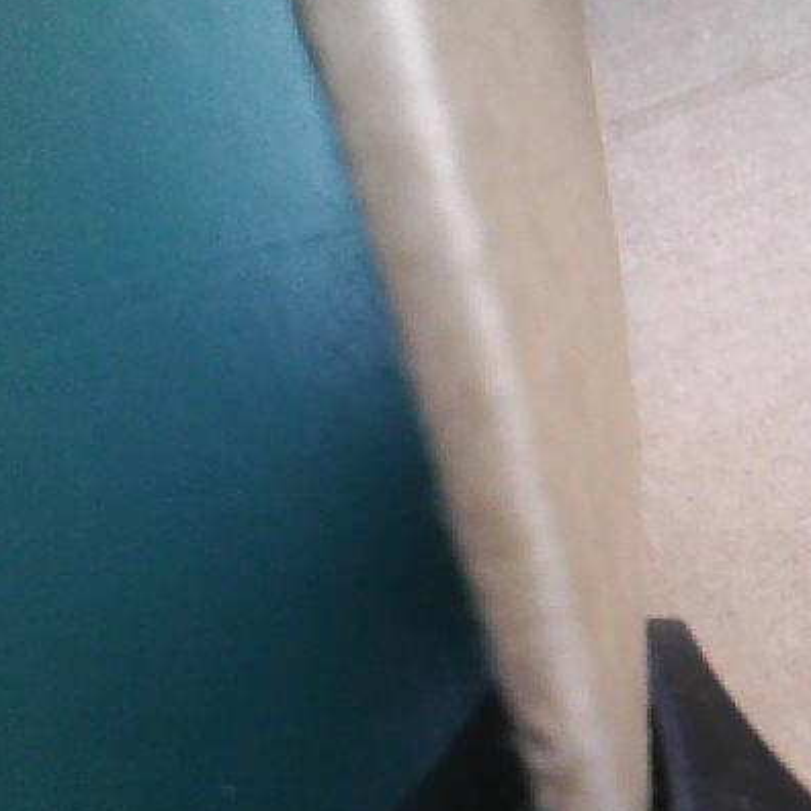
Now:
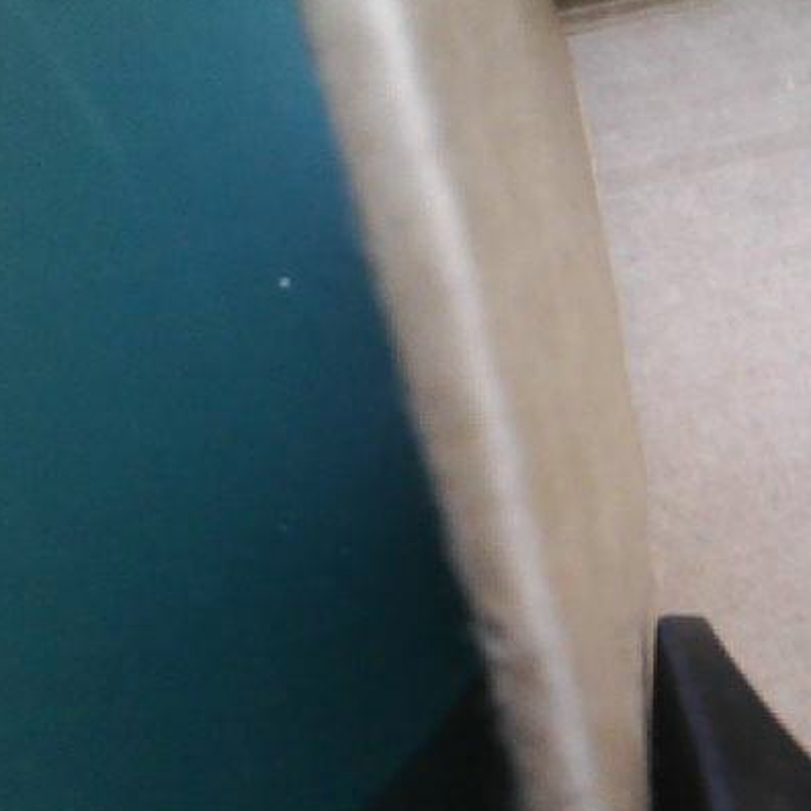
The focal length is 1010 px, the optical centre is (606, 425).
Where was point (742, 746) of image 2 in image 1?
on the gripper
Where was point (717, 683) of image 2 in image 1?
on the gripper
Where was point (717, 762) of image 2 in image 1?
on the gripper
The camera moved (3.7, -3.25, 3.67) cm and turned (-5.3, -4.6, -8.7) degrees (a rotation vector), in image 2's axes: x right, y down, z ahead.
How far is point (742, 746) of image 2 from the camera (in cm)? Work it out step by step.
Same point in image 1: it moves with the camera, so can't triangulate
Depth: about 8.7 cm
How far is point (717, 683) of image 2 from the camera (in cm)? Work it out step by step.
Same point in image 1: it moves with the camera, so can't triangulate
Depth: about 9.8 cm
